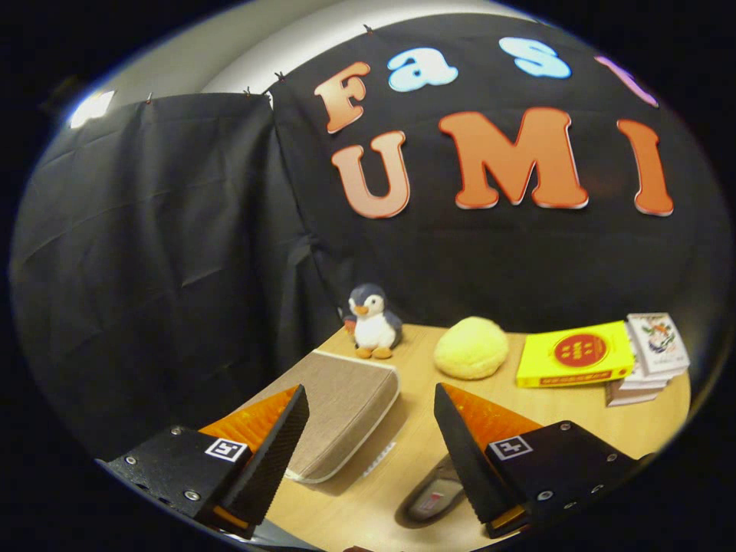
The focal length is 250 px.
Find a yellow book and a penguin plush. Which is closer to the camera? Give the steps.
Yellow book: at (575, 354), depth ≈ 40.8 cm
Penguin plush: at (372, 322), depth ≈ 68.1 cm
Compare the depths: 40.8 < 68.1
Answer: yellow book
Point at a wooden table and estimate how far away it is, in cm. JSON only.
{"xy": [566, 411], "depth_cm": 34.1}
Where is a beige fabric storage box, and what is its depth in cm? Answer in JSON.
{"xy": [339, 402], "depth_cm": 33.9}
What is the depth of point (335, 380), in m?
0.391
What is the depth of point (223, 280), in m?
0.837
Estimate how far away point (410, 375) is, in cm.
60.3
